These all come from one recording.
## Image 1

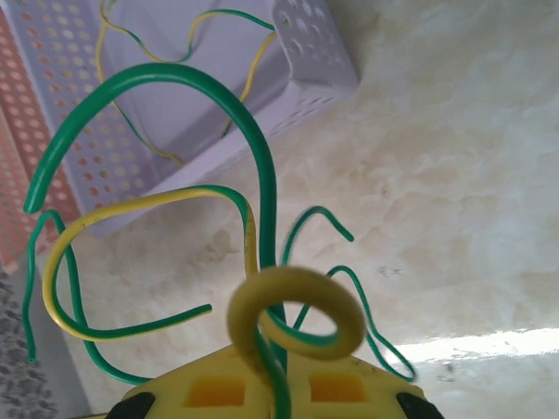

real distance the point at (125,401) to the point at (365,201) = 203 millimetres
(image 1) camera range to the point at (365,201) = 242 millimetres
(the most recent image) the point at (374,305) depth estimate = 254 millimetres
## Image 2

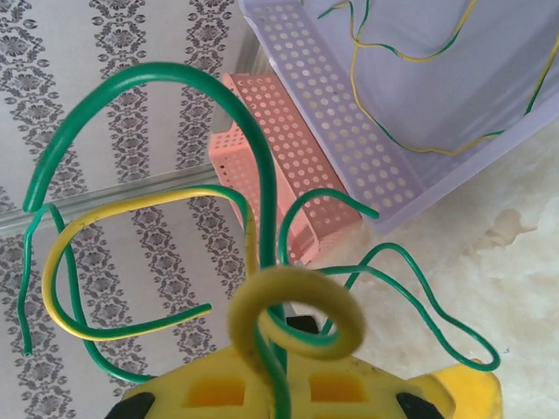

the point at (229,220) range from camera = 897 millimetres
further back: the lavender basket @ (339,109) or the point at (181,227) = the point at (181,227)
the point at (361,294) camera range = 541 millimetres
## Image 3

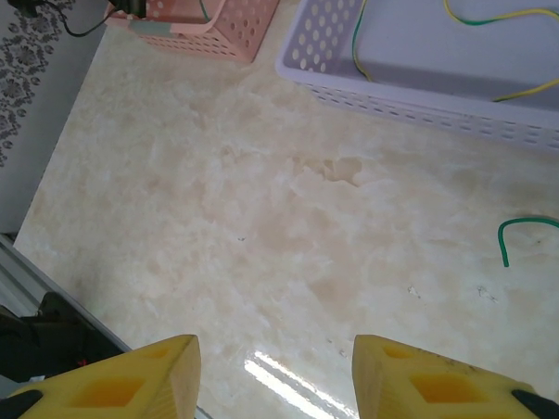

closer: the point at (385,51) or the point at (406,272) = the point at (406,272)
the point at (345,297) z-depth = 325 millimetres
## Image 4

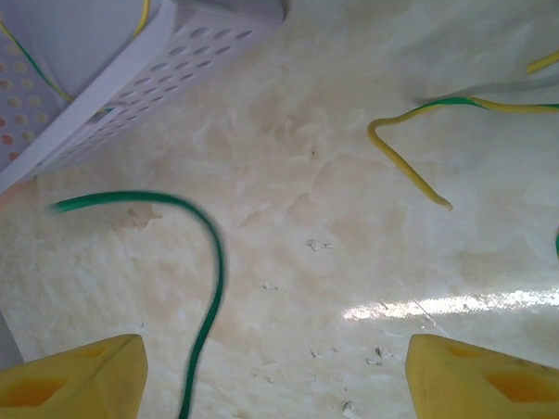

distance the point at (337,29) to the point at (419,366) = 149 millimetres
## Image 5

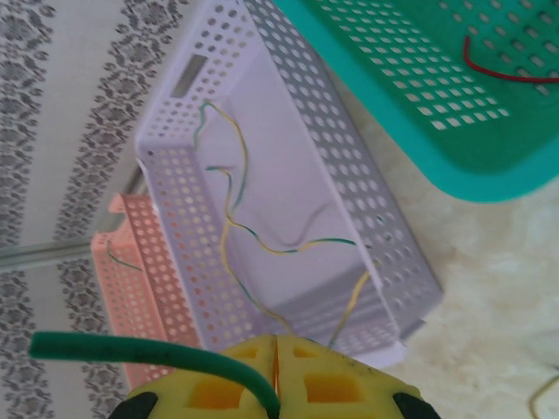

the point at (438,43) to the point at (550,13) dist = 61 millimetres
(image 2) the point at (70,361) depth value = 663 millimetres
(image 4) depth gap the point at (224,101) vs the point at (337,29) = 48 millimetres
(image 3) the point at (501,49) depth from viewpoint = 308 millimetres
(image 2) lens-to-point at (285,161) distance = 478 millimetres
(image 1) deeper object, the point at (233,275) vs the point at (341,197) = the point at (233,275)
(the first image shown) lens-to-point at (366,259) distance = 250 millimetres
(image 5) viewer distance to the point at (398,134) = 183 millimetres
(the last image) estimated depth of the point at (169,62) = 502 millimetres
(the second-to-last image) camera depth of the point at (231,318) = 274 millimetres
